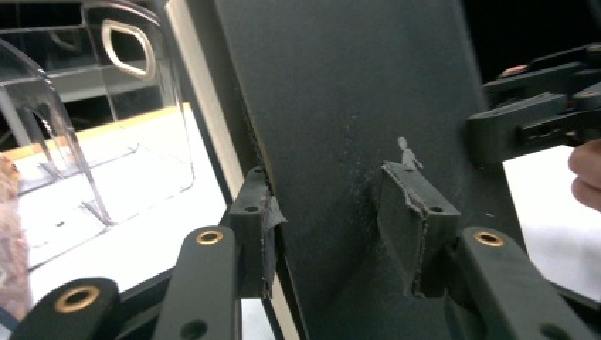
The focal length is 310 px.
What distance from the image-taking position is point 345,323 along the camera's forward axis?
0.308 feet

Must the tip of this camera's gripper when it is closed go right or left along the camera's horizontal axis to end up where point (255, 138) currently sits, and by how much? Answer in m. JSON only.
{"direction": "left", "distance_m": 0.023}

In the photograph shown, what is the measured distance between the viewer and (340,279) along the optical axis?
96mm

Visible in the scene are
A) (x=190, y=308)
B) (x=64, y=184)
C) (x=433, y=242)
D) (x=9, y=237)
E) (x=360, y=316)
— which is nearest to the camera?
(x=190, y=308)

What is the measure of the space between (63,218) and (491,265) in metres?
0.29

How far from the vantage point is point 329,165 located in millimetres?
98

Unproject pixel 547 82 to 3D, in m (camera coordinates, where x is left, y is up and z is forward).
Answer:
(-0.147, 0.052, 0.182)

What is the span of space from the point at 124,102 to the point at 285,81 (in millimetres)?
287

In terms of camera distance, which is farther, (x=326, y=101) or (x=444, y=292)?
(x=326, y=101)

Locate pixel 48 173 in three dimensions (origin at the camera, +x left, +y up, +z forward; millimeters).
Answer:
(243, -3, 294)

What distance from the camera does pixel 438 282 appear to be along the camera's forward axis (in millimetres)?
73

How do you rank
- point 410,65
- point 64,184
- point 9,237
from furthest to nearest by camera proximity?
1. point 64,184
2. point 9,237
3. point 410,65

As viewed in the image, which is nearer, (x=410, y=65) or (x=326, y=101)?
(x=326, y=101)

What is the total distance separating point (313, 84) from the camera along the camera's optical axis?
9.7cm

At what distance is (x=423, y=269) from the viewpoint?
0.07m

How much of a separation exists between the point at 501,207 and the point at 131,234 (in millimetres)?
249

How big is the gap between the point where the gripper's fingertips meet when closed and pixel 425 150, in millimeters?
50

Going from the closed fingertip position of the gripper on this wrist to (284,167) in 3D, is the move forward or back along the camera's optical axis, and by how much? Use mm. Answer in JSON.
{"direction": "back", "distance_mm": 22}

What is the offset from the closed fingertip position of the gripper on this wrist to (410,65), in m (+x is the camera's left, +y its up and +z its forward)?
(-0.034, 0.049, 0.008)

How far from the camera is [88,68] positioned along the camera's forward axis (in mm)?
304

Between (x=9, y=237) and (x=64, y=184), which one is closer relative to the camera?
(x=9, y=237)

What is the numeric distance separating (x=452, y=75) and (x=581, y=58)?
0.348ft

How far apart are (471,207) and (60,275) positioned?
253mm

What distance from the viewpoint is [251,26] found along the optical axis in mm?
90

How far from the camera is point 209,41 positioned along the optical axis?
0.09 meters

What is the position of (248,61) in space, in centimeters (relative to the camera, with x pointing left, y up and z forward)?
(1.5, 3.2, 8.9)

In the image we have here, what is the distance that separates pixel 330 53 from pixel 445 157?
0.08m
